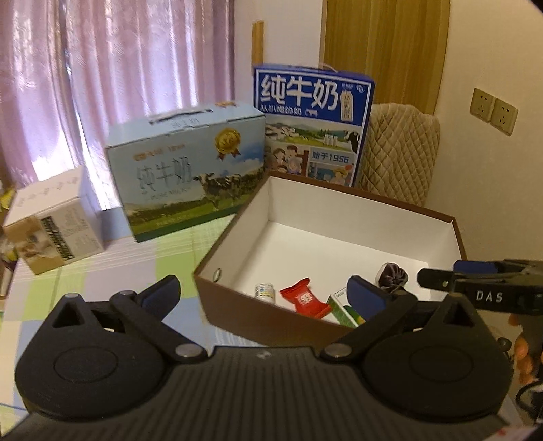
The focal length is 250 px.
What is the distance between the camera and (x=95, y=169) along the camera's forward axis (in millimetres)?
1148

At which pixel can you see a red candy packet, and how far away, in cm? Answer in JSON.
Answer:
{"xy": [304, 298], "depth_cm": 35.3}

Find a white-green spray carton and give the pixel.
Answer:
(346,311)

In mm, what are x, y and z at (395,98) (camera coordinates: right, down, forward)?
(366, -356, 621)

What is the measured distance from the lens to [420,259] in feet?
1.425

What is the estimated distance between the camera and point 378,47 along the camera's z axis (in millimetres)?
501

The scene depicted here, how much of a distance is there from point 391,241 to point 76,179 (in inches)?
23.76

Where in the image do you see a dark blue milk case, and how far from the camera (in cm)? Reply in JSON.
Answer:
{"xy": [312, 122], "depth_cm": 46.4}

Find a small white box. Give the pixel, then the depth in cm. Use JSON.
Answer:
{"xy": [53, 224], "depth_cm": 32.3}

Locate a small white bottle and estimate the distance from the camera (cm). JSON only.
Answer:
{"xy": [265, 292], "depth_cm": 35.5}

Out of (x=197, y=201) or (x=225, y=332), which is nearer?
(x=225, y=332)

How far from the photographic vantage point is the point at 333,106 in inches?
17.16

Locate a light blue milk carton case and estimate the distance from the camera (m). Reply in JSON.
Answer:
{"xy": [186, 169], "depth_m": 0.409}

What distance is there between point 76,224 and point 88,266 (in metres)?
0.088

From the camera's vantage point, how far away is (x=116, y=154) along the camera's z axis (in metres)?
0.328

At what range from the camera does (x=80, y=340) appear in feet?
0.168

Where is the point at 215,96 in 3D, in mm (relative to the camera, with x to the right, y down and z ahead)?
(-290, -643, 1192)

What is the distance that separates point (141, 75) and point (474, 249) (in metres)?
1.651

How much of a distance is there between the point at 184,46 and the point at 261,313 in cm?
125.9

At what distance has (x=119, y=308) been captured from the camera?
74 mm

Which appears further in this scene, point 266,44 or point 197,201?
point 266,44

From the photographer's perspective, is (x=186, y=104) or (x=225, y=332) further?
(x=186, y=104)

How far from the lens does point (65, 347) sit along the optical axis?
46 mm
